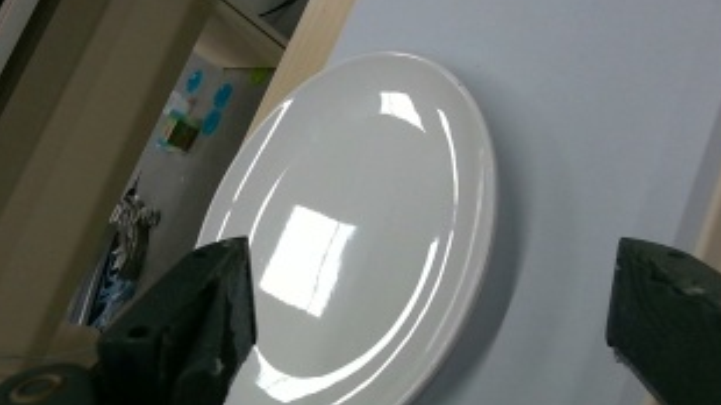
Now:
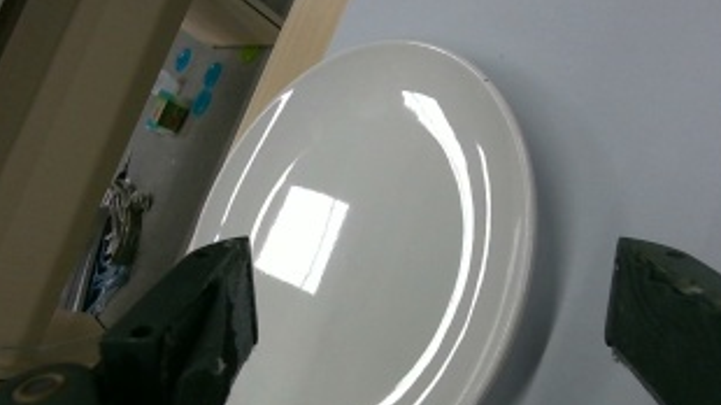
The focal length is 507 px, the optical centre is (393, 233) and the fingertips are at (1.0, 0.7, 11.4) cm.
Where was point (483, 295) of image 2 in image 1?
[444, 279]
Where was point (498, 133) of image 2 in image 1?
[469, 134]
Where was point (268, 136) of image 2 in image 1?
[270, 139]
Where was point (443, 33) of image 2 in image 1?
[430, 47]
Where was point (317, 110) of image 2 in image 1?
[314, 116]
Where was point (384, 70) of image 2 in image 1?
[375, 79]
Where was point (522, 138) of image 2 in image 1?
[489, 137]
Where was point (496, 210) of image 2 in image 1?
[462, 204]
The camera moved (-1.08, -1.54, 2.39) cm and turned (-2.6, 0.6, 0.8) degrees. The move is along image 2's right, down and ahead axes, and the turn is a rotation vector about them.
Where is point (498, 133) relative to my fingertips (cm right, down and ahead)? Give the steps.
Same point in image 1: (469, 134)
Lens distortion: small
With the camera's turn undone = (469, 134) rotated by (2.6, -0.6, -0.8) degrees = (463, 109)
Parallax in x = 463 - 498 = -35 px
Pixels from centre = 463 - 393 = 70 px
Depth = (focal length * move right - pixels from centre * move ahead) / parallax = (507 * (-1.08) - 70 * 2.39) / (-35) = (-547.56 - 167.3) / (-35) = -714.86 / (-35) = 20.4 cm
Right of the camera = (x - centre x) * depth / focal length = (498 - 393) * 20.4 / 507 = 4.2 cm
Down from the camera = (y - centre y) * depth / focal length = (133 - 233) * 20.4 / 507 = -4.0 cm
Offset = (right, down, depth) - fingertips = (4.2, -4.0, 20.4) - (1.0, 0.7, 11.4) = (3.2, -4.7, 9.0) cm
Between the fingers? no
